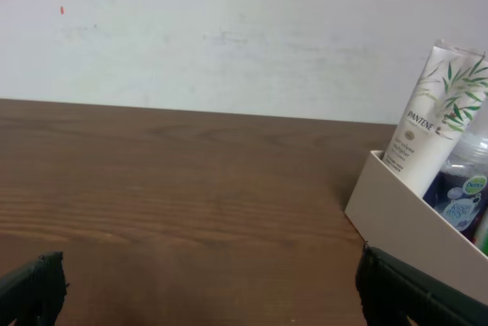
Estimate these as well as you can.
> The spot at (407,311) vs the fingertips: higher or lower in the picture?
lower
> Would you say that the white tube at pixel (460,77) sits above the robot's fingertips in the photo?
yes
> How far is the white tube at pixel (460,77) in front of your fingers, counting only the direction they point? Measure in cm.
19.0
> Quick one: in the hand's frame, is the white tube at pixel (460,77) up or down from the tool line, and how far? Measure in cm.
up: 2.0
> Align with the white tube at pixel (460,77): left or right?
right
